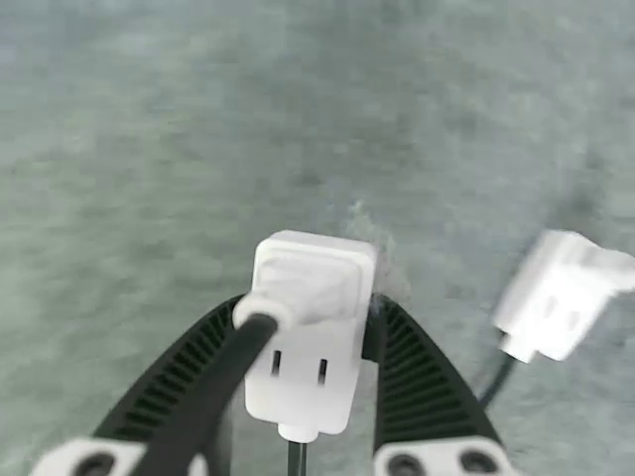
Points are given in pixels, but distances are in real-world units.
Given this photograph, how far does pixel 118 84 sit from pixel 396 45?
115 millimetres

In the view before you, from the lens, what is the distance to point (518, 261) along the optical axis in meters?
0.202

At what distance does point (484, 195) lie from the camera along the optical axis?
198 millimetres

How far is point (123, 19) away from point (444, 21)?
132 millimetres

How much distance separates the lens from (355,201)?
7.58 inches

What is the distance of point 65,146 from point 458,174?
163 millimetres

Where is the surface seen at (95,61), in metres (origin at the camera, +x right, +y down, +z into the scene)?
(-0.092, -0.070, 0.179)

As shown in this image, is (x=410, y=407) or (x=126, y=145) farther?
(x=126, y=145)

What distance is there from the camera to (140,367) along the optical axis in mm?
186

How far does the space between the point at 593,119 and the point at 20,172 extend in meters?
0.244

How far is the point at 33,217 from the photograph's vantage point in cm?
17.9

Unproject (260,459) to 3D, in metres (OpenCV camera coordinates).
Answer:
(-0.029, 0.096, 0.194)

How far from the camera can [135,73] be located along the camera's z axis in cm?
18.0

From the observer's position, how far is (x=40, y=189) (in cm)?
17.8

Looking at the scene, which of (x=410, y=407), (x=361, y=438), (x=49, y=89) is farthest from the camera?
(x=361, y=438)

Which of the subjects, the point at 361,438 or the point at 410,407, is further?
the point at 361,438

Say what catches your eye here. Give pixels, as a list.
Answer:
- white outlet socket [309,342]

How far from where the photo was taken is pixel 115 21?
17.9 cm
